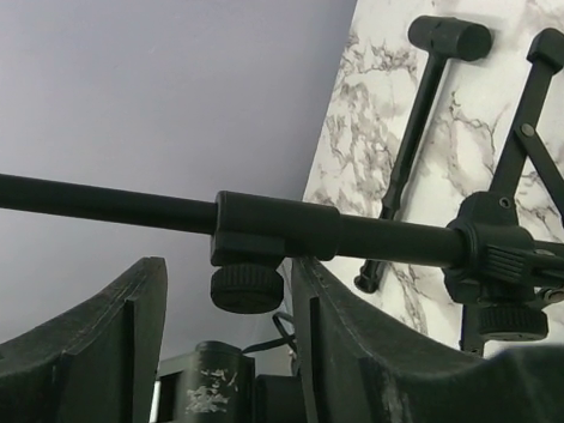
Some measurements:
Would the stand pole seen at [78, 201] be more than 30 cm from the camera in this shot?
Nope.

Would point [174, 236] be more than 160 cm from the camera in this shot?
Nope.

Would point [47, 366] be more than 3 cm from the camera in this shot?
Yep.

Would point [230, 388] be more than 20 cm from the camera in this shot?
Yep.

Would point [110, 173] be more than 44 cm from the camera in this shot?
Yep.

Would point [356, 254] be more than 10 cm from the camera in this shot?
Yep.

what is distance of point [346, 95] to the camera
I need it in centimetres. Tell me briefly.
The camera sees point [346, 95] at a depth of 50.4 cm.

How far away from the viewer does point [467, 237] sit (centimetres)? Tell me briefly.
The camera sees point [467, 237] at a depth of 16.6 cm.

